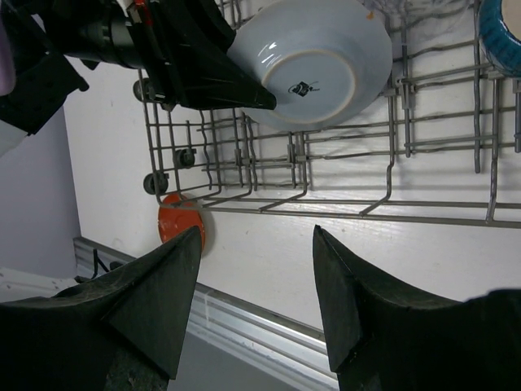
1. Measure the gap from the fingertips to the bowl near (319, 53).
6.7 inches
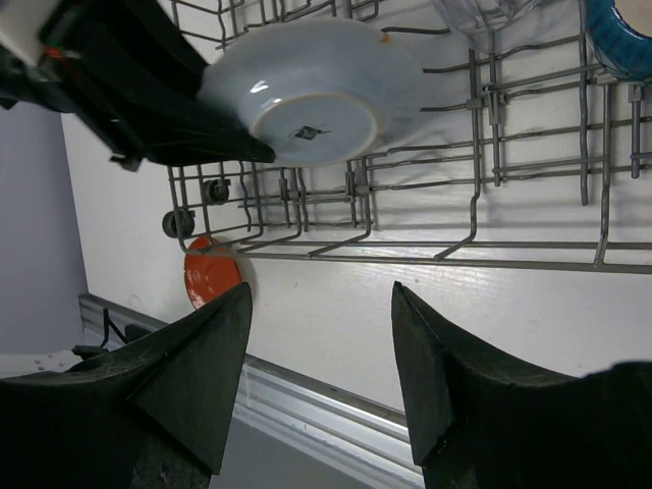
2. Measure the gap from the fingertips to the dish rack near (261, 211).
12.6 inches
